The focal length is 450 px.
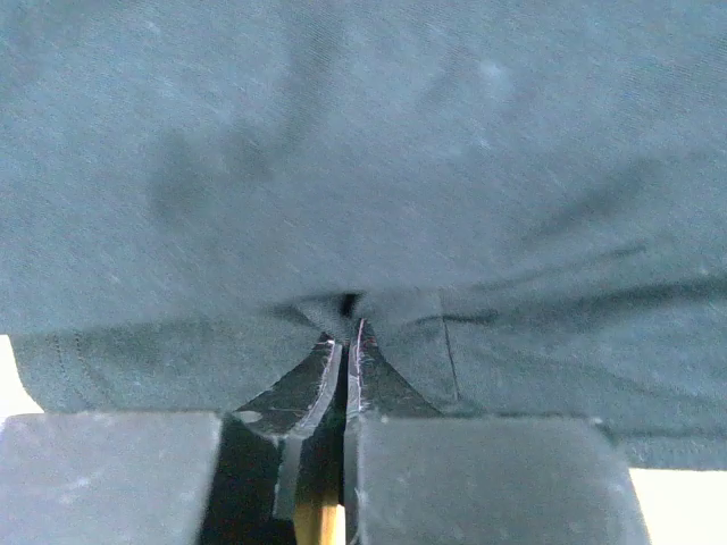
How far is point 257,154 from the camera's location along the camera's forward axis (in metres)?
0.139

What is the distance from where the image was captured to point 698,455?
0.531 ft

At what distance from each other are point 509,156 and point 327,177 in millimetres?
54

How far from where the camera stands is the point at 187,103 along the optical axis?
0.138 metres

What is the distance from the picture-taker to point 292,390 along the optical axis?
0.089 m

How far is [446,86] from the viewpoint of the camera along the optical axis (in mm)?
130

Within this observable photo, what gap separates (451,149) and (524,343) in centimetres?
7.2

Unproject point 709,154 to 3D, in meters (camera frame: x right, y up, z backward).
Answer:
(0.100, 0.035, -0.129)

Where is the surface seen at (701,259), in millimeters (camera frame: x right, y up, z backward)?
(105, 5, -139)

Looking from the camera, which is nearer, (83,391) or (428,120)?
(428,120)

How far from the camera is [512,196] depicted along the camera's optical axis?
0.442 feet

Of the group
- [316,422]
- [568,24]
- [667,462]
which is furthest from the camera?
[667,462]

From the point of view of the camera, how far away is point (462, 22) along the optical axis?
0.422 feet

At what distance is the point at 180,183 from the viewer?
0.467ft

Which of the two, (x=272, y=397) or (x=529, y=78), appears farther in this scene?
(x=529, y=78)

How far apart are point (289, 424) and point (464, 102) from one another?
10.3 cm

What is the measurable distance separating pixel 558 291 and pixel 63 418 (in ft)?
0.474

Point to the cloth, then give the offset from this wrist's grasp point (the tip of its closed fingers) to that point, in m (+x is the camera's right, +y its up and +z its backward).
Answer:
[364,149], offset (0.005, 0.057, 0.015)
